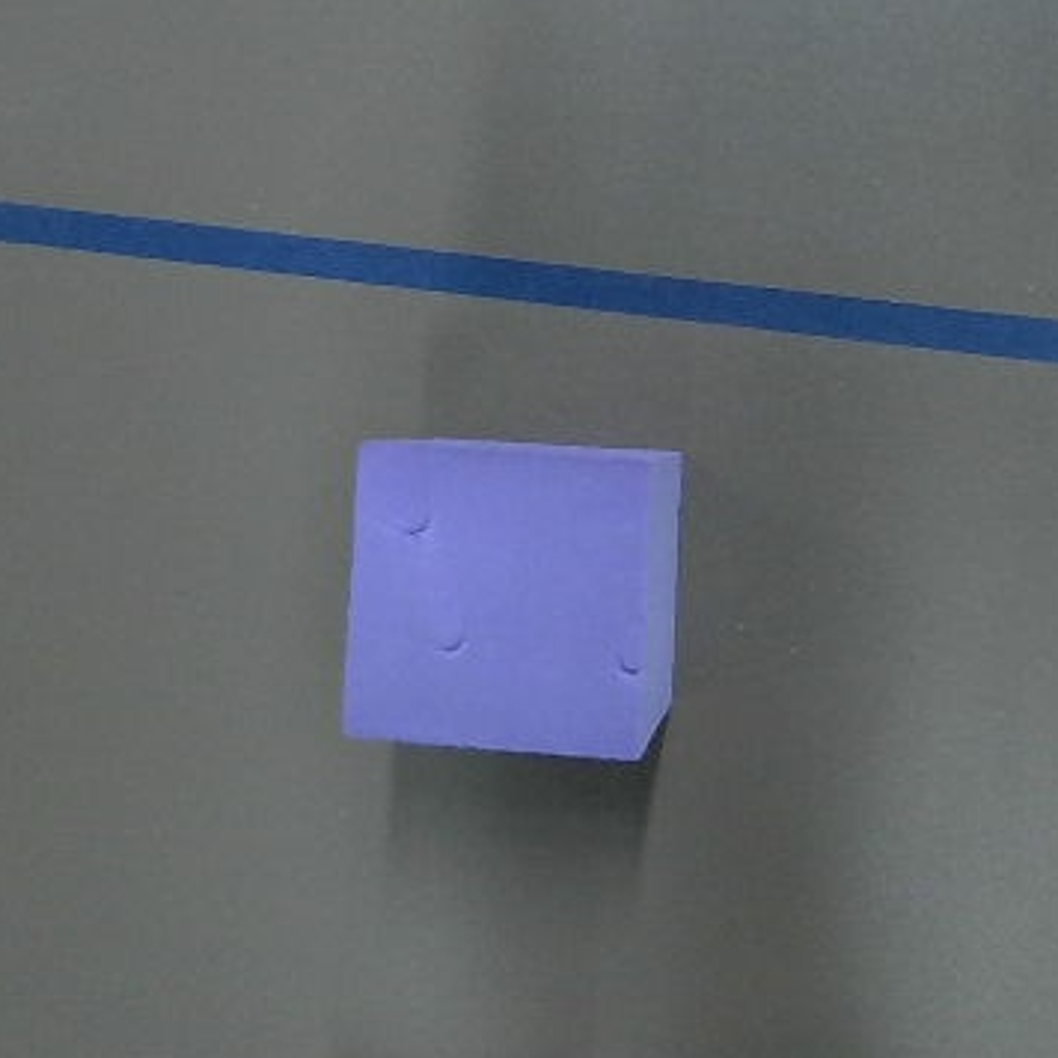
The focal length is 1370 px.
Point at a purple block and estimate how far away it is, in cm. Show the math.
Position in the image: (512, 566)
Edge pixels: (504, 746), (521, 443)
Size in the image = sqrt((521 - 504)^2 + (746 - 443)^2) = 303 px
True size ≈ 6.1 cm
Distance = focal length * true size / size in the image = 1370 * 6.1 / 303 = 27.6 cm
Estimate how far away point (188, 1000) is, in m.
0.348
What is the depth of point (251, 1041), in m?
0.346
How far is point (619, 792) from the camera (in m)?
0.336
